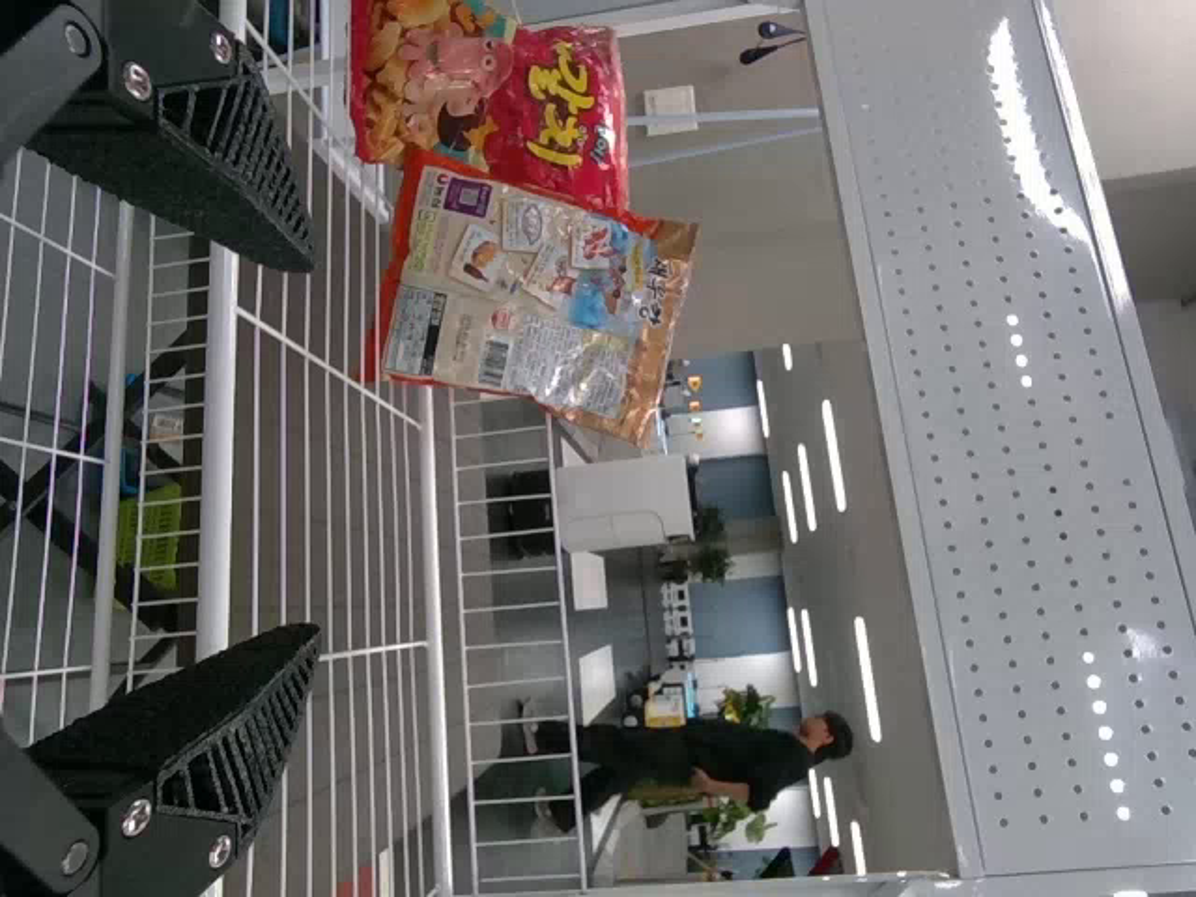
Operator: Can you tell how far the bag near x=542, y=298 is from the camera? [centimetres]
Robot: 51.0 centimetres.
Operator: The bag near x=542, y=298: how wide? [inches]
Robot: 5.6 inches.
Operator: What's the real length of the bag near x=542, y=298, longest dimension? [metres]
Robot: 0.203 metres.
